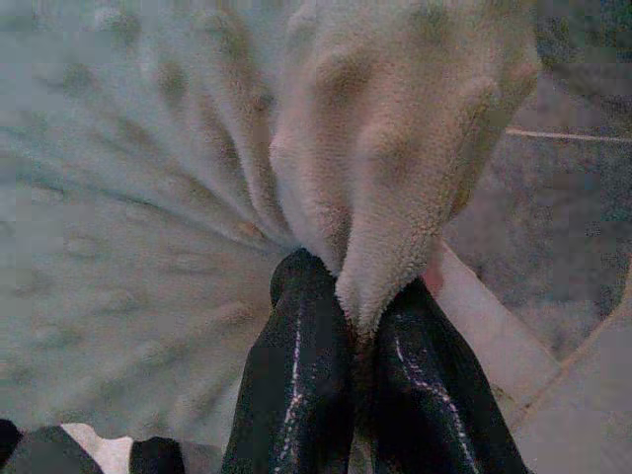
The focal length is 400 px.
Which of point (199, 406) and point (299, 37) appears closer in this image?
point (299, 37)

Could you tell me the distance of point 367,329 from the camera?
68 mm

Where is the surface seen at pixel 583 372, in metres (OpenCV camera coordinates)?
(0.279, 0.147, 0.432)

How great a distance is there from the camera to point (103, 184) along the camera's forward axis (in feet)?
0.35

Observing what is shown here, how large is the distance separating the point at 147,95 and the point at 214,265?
0.04 meters

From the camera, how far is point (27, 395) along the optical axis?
10.7 cm

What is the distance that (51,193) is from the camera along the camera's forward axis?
0.11 meters

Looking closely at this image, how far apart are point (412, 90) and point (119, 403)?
104 millimetres

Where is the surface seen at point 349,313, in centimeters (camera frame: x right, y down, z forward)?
(0.5, 1.3, 6.9)

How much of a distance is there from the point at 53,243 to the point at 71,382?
0.122 ft

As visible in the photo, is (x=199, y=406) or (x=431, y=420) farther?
(x=199, y=406)

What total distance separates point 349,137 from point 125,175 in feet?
0.22

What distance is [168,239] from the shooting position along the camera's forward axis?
0.358ft

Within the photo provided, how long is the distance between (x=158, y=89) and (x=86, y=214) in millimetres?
42

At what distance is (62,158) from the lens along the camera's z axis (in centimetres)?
10.5

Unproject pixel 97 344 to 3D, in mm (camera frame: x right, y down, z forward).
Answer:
(-59, 29, 106)

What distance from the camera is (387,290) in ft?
0.21

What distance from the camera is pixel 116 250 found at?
108 mm

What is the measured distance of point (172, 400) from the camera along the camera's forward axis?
0.10 meters

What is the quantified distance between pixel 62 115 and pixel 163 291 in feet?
0.17

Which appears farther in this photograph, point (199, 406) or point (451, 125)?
point (199, 406)
